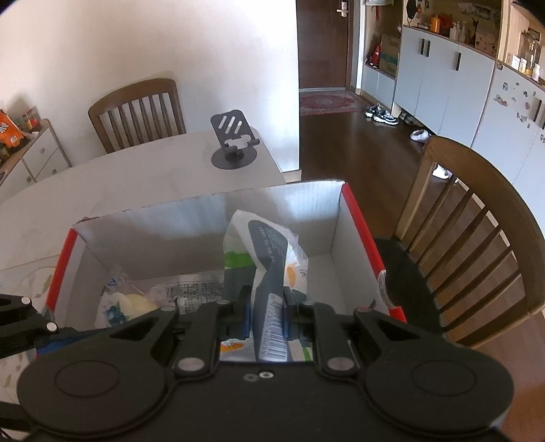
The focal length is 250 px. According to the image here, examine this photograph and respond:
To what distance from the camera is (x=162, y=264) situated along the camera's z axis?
27.1 cm

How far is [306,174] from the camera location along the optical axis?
1.621 metres

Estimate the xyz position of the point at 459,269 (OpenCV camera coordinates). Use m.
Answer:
(0.458, 0.088, 0.472)

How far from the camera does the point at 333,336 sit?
0.233 ft

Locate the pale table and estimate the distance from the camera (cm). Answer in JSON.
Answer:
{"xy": [136, 170], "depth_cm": 45.1}

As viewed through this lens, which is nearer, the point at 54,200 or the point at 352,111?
the point at 54,200

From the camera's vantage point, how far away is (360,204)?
1.428 metres

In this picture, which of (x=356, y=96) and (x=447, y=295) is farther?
(x=356, y=96)

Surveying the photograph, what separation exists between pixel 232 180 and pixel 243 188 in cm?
3.0

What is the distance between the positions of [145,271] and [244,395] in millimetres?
268

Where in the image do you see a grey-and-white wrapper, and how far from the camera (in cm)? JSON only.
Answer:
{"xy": [269, 258], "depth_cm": 13.2}

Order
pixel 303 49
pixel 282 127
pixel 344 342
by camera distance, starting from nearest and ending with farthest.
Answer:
pixel 344 342
pixel 282 127
pixel 303 49

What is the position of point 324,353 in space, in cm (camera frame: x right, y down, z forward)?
(1.5, 3.3, 6.2)

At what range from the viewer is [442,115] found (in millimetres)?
1436

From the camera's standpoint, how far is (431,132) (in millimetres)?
1748

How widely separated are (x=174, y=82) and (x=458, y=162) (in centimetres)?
104.8

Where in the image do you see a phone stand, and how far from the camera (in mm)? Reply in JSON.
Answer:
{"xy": [235, 143], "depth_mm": 388}

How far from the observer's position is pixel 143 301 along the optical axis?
7.63 inches

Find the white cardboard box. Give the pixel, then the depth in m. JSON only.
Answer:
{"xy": [164, 238], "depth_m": 0.241}

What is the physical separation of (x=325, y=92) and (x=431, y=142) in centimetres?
251.9

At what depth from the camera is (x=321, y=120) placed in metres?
2.100
